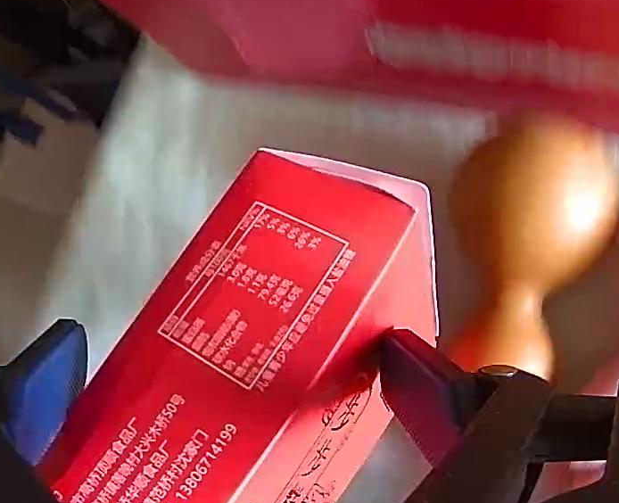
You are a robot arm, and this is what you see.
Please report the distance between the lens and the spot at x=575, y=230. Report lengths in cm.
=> The depth is 19.4 cm.
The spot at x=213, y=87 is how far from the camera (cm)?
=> Roughly 31.1 cm from the viewpoint.
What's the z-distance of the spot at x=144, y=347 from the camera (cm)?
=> Approximately 12.3 cm.
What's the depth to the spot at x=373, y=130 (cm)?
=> Around 27.3 cm.
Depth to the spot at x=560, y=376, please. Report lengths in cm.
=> Depth: 22.6 cm.
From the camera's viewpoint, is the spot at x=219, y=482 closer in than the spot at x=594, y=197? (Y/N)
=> Y
